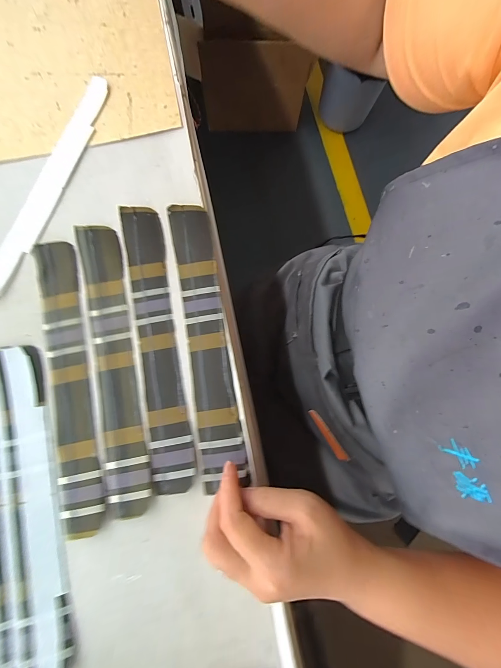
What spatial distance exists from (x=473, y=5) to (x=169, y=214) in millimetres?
245

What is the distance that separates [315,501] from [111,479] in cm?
16.7

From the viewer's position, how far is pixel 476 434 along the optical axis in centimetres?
15.5

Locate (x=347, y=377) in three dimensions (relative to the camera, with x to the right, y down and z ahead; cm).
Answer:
(10.6, 4.8, 30.3)

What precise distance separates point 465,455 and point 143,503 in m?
0.23

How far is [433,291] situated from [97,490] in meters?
0.29

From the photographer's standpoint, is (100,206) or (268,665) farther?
(100,206)

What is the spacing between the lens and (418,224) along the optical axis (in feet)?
0.58

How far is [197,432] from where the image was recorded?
0.24 metres

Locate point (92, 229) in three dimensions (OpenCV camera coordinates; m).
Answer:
(-0.152, -0.100, 0.267)

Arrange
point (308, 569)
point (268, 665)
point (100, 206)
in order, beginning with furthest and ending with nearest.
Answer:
point (100, 206) → point (268, 665) → point (308, 569)

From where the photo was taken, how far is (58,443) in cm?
24.0

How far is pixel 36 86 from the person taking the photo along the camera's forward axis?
0.30m

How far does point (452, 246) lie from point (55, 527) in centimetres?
35.1

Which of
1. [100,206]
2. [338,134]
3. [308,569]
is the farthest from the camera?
[338,134]

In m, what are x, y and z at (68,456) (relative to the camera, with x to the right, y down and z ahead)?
(-0.156, 0.105, 0.238)

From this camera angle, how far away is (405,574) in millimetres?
189

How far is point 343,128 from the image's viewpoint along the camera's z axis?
110.1 centimetres

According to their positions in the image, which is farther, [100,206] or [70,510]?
[100,206]

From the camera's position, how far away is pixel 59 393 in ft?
0.82

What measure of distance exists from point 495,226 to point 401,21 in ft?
0.57

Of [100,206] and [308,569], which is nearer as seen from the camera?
[308,569]

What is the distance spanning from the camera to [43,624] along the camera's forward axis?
212 mm
